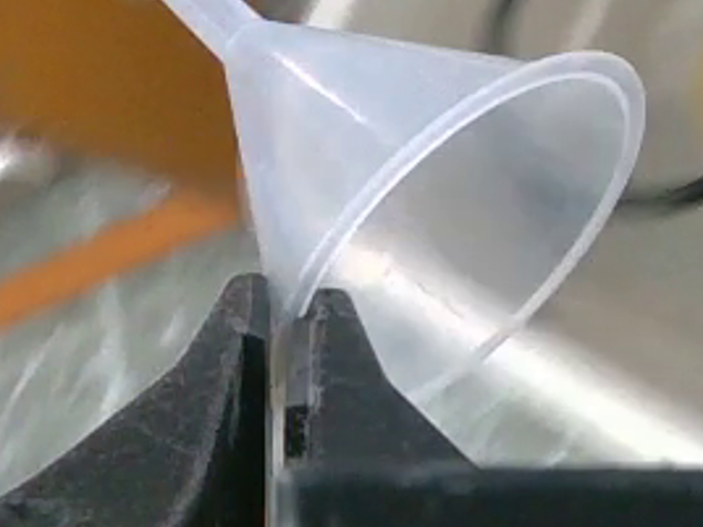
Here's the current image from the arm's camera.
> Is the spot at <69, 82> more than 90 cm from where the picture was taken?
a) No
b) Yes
a) No
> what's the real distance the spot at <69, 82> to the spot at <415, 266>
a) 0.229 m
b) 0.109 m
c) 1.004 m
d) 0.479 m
a) 0.229 m
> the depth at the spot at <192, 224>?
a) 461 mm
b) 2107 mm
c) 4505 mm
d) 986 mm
a) 461 mm
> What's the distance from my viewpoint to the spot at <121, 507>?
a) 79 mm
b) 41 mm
a) 79 mm
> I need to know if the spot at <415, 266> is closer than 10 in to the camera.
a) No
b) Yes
b) Yes
